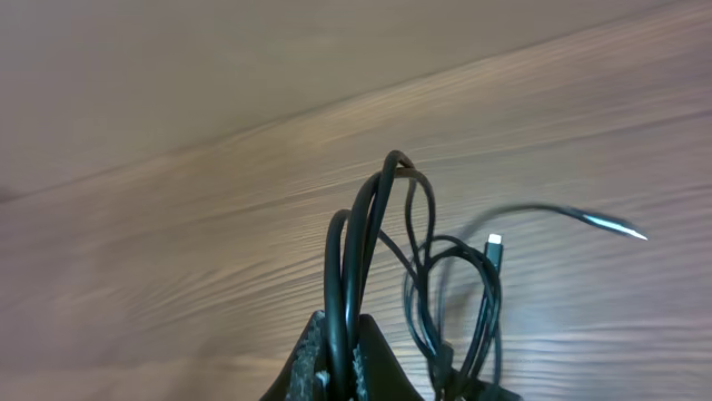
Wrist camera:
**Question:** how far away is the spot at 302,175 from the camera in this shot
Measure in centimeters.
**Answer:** Approximately 54.7 cm.

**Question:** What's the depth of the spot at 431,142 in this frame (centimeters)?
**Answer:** Approximately 49.1 cm.

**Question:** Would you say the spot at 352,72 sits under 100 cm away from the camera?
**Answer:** Yes.

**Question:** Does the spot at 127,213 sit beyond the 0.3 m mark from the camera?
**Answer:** Yes.

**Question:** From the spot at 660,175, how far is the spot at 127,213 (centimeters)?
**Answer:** Approximately 78.6 cm.

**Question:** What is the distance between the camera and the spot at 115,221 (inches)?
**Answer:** Approximately 25.9 in.

